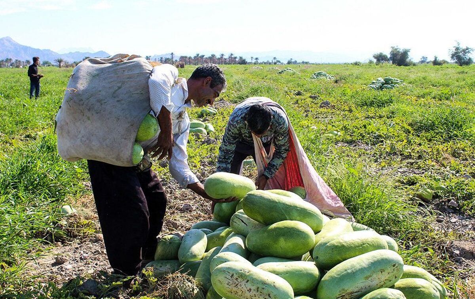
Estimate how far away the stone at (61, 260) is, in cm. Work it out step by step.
Endpoints: (54, 260), (68, 260)
True size ≈ 11.4 cm
Apparent size = 68 − 54 = 14 px
Focal length ≈ 380 px
Depth = focal length × true size ÷ apparent size = 380 × 11.4 ÷ 14 = 309.4 cm
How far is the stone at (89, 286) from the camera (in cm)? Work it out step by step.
Endpoints: (79, 289), (99, 289)
True size ≈ 13.9 cm
Apparent size = 99 − 79 = 20 px
Depth = focal length × true size ÷ apparent size = 380 × 13.9 ÷ 20 = 264.1 cm
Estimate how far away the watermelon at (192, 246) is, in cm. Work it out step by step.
Endpoints: (192, 229), (192, 261)
True size ≈ 22.5 cm
Apparent size = 261 − 229 = 32 px
Depth = focal length × true size ÷ apparent size = 380 × 22.5 ÷ 32 = 267.2 cm
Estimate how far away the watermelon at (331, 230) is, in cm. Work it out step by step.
Endpoints: (315, 235), (351, 223)
True size ≈ 24.7 cm
Apparent size = √((351 − 315)² + (235 − 223)²) = 38 px
Depth = focal length × true size ÷ apparent size = 380 × 24.7 ÷ 38 = 247.0 cm
